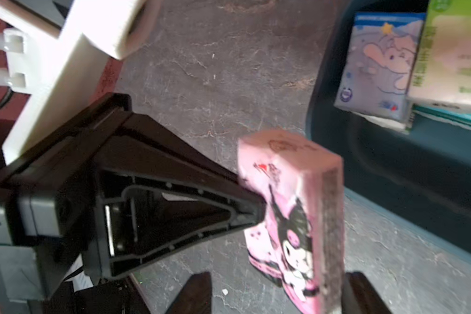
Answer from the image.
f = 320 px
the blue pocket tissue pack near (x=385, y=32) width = 5 cm
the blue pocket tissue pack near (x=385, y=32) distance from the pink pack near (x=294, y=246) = 16 cm
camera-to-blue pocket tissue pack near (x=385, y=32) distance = 23 cm
